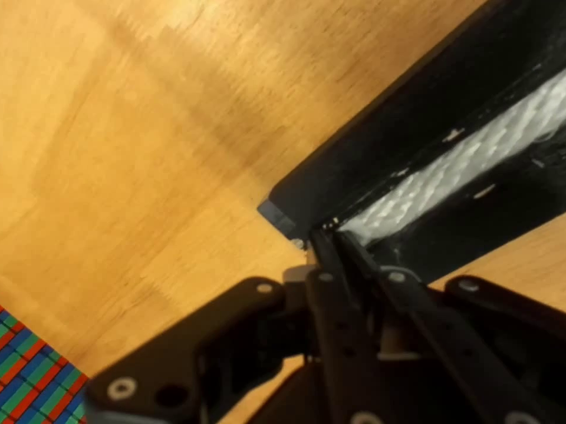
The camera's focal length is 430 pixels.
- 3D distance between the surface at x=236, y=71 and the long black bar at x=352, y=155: 8.4 centimetres
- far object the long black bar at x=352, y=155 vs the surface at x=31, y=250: The surface at x=31, y=250
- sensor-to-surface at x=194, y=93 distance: 21.6 centimetres
